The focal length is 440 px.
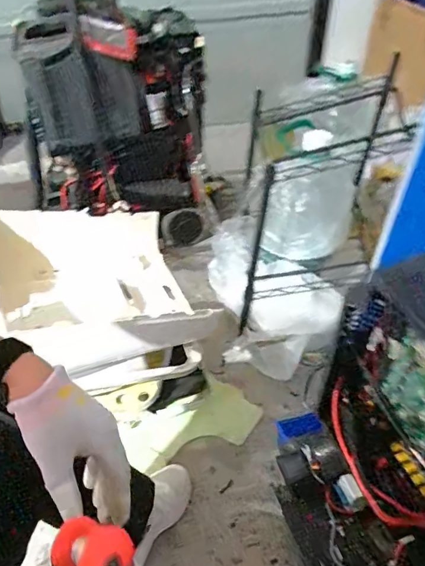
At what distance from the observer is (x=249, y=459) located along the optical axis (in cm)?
93.3

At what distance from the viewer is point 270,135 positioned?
1.28 m

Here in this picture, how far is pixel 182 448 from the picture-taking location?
962 mm

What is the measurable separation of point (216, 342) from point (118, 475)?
867mm

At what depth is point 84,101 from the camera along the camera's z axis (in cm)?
125.9

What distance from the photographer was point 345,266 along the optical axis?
3.706ft

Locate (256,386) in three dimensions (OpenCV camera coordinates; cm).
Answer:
(11.4, 28.3, 113.4)

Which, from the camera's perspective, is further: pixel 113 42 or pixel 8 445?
pixel 113 42

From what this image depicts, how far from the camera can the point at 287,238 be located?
1138 millimetres

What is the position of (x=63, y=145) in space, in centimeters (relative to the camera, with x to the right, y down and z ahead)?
(-42.6, -36.7, 130.9)

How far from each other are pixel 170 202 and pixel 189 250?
18.5 centimetres

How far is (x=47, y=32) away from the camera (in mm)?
1306

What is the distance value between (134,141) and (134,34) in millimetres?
259

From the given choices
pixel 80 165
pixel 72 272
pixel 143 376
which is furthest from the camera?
pixel 80 165

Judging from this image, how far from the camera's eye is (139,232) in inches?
44.78

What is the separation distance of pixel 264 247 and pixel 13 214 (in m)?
0.61

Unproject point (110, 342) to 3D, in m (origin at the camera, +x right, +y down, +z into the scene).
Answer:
(-0.211, 0.131, 0.881)

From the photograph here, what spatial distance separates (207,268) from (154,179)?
310mm

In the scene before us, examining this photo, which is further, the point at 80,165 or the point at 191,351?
the point at 80,165

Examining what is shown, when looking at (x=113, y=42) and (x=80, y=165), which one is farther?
(x=80, y=165)

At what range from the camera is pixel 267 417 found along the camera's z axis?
1052 millimetres

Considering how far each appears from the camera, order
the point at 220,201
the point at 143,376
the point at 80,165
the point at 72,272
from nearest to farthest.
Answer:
the point at 143,376, the point at 72,272, the point at 80,165, the point at 220,201

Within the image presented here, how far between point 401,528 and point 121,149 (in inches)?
46.04
